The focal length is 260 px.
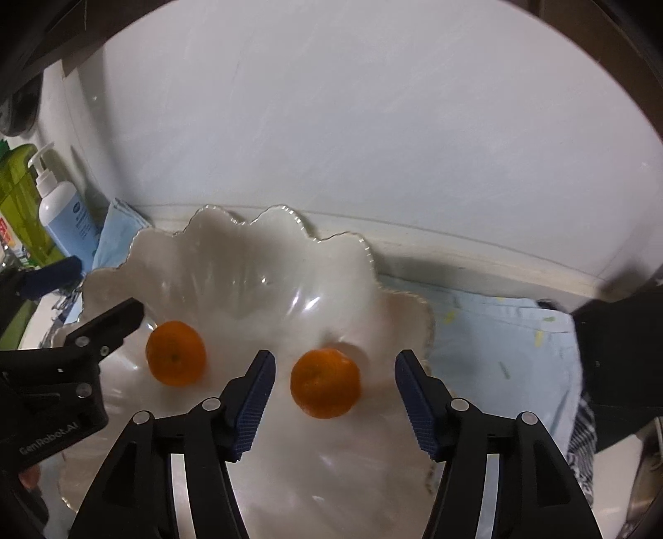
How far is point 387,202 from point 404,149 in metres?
0.045

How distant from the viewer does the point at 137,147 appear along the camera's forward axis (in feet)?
0.488

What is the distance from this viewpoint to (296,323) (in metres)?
0.185

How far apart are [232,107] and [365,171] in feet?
0.333

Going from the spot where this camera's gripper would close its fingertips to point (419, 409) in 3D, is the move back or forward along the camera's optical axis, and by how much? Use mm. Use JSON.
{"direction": "back", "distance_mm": 48}

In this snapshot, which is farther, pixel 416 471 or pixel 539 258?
pixel 539 258

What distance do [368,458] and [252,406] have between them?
8.6 cm

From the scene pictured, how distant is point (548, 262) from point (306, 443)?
264 millimetres

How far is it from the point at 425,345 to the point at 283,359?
100 mm

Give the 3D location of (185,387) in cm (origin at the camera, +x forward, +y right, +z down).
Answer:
(15.8, -11.3, 7.7)

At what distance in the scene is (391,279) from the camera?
0.724ft

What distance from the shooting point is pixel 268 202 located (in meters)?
0.194

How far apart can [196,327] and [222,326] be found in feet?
0.079

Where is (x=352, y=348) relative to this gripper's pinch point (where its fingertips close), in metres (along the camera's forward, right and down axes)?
(0.033, 0.010, 0.004)

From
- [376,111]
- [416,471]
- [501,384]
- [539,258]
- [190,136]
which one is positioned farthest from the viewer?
[539,258]

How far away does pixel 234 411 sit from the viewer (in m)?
0.073

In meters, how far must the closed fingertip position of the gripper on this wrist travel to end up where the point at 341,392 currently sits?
0.025

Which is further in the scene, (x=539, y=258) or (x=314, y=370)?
(x=539, y=258)

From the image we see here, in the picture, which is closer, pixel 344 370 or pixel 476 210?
pixel 344 370

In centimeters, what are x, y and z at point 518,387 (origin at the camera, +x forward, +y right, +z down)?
(16.2, 15.4, 8.6)

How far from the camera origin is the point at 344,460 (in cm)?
13.1

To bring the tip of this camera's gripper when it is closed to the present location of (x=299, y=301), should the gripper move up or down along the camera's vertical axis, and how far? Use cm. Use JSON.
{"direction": "up", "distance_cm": 2.5}

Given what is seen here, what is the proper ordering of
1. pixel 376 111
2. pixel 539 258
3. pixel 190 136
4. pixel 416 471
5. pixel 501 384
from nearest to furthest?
pixel 416 471 < pixel 376 111 < pixel 190 136 < pixel 501 384 < pixel 539 258

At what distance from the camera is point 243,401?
0.078 meters

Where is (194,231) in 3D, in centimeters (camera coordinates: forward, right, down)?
(18.2, -11.4, -4.4)

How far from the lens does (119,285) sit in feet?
0.516

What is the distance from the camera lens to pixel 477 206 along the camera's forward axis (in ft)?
0.534
